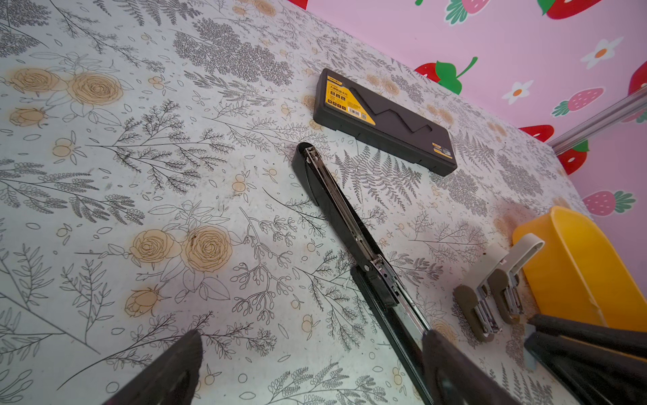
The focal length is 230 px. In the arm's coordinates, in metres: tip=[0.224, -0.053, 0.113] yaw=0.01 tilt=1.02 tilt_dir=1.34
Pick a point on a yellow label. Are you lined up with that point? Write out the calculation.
Yellow label: at (340, 97)
Going straight down, the gripper lands at: (261, 346)
Gap right in the picture ≈ 0.073 m
Gap up in the picture ≈ 0.286 m
Picture right, in the arm's axes = (cos(yaw), sin(yaw)) = (cos(0.01), sin(0.01)) = (1.000, 0.010)
Picture up, in the arm's axes = (-sin(yaw), cos(yaw)) = (-0.010, 1.000)
Move = gap right × picture right + gap up × picture up = 0.073 × (1.000, 0.010) + 0.286 × (-0.010, 1.000) = (0.070, 0.287) m
New position = tip + move = (0.224, -0.053) + (0.070, 0.287) = (0.294, 0.234) m
Distance to move = √(0.070² + 0.287²) = 0.295 m
Lined up (within 0.02 m)? 0.295 ≥ 0.02, so no
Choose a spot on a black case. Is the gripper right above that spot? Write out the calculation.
Black case: at (403, 132)
Going straight down, the gripper lands at: (261, 346)
Gap right in the picture ≈ 0.183 m
Gap up in the picture ≈ 0.268 m
Picture right, in the arm's axes = (cos(yaw), sin(yaw)) = (cos(0.01), sin(0.01)) = (1.000, 0.010)
Picture up, in the arm's axes = (-sin(yaw), cos(yaw)) = (-0.010, 1.000)
Move = gap right × picture right + gap up × picture up = 0.183 × (1.000, 0.010) + 0.268 × (-0.010, 1.000) = (0.180, 0.270) m
New position = tip + move = (0.224, -0.053) + (0.180, 0.270) = (0.404, 0.217) m
Distance to move = √(0.180² + 0.270²) = 0.324 m
Lined up (within 0.02 m)? 0.324 ≥ 0.02, so no
